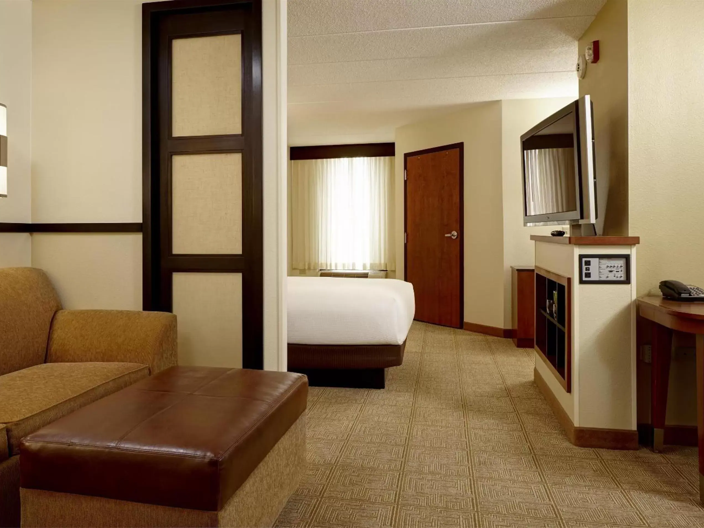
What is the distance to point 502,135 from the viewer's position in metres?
5.26

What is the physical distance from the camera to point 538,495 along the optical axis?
6.61 ft

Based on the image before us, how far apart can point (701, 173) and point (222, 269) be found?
244 cm

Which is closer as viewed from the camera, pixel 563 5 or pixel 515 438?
pixel 515 438

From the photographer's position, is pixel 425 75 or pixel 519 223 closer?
pixel 425 75

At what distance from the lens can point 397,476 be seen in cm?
218

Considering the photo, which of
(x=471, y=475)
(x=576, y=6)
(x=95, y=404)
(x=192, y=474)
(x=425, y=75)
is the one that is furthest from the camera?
(x=425, y=75)

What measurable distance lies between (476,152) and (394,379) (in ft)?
9.62

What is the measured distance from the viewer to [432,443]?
2.56 m

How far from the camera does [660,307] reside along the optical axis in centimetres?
217

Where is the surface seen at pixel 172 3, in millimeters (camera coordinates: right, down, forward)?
(-930, -1349, 2617)

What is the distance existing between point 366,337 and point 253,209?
120cm

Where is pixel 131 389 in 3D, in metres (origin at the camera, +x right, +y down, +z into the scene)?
(-0.75, 0.43, 1.73)

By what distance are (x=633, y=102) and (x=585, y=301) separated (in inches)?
40.8

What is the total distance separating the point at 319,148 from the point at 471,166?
2877 mm

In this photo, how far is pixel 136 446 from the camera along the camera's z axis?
1286 mm

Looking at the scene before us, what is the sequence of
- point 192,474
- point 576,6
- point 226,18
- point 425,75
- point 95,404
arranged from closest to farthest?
point 192,474 → point 95,404 → point 226,18 → point 576,6 → point 425,75

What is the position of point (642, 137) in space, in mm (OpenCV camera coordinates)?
(1453, -635, 2569)

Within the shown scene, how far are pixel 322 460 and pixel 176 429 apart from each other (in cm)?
113

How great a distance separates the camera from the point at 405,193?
6.54 meters

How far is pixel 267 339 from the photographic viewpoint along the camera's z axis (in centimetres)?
260

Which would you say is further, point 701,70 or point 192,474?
point 701,70

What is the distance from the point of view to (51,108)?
2795 millimetres
